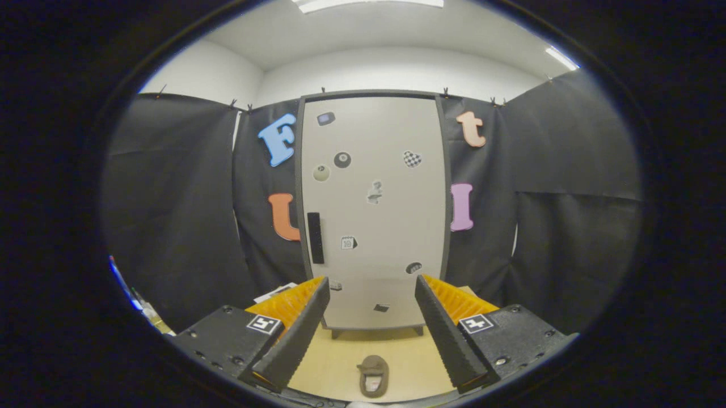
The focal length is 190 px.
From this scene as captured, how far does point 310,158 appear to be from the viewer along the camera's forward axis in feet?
1.38

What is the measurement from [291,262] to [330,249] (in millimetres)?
792

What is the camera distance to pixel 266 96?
1.08m

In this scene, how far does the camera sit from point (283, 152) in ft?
3.29

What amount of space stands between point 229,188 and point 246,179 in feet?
0.51

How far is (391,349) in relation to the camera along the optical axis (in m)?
0.49

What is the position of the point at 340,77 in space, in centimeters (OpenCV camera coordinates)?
(-21.3, -116.1, 104.1)

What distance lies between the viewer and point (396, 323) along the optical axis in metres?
0.49

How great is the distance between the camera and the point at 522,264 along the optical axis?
2.568 ft

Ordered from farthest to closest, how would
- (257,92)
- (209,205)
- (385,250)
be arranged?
(257,92), (209,205), (385,250)

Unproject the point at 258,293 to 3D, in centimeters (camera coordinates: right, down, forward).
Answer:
(-84.3, 72.6, 111.2)

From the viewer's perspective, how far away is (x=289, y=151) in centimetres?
99.9

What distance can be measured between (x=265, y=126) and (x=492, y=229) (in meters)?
1.71

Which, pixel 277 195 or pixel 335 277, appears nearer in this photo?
pixel 335 277

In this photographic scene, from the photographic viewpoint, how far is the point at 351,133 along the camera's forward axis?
41.0 centimetres

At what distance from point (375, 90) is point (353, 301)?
0.67m

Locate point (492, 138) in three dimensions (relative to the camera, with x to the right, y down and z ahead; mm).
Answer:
(791, -532, 900)

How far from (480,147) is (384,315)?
1.18 m

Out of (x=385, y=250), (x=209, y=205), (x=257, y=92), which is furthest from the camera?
(x=257, y=92)

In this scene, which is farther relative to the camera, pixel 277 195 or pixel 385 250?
pixel 277 195

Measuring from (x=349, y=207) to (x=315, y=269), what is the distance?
0.702 feet

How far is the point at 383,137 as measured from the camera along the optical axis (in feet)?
1.34

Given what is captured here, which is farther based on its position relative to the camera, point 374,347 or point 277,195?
point 277,195
